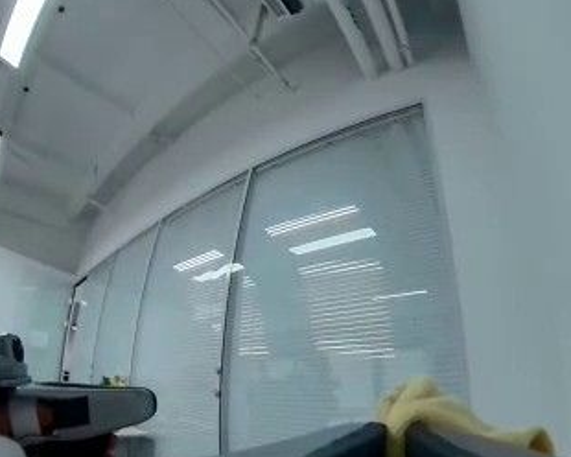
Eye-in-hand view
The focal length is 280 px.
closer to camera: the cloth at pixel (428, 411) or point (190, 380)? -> The cloth at pixel (428, 411) is nearer the lens.
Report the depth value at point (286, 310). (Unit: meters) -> Depth: 1.142 m.
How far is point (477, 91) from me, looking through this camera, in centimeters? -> Close to 103.5 cm.
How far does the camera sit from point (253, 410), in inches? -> Somewhere near 40.5 in.
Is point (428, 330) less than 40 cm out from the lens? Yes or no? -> no
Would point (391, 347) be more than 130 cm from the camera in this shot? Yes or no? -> no
